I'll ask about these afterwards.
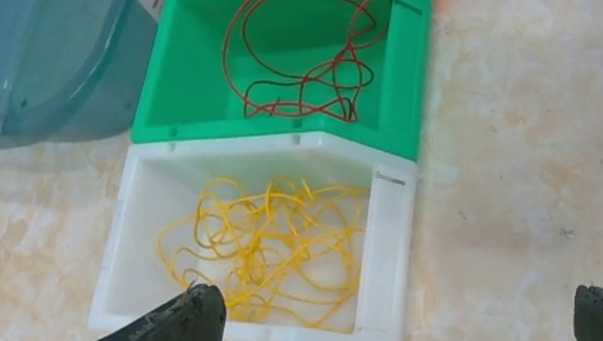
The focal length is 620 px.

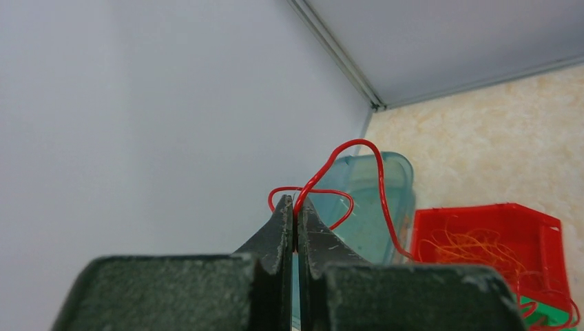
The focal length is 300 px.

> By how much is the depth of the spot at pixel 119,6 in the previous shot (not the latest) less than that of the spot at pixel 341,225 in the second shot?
8.7 inches.
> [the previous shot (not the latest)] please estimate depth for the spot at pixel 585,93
Approximately 14.5 inches.
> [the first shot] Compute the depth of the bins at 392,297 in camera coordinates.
Approximately 13.6 inches.
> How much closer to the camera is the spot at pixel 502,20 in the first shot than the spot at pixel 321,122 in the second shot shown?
13.8 inches.
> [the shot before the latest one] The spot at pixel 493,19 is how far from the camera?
Approximately 16.6 inches.
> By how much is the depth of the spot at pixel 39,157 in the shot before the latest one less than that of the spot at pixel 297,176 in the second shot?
4.4 inches.
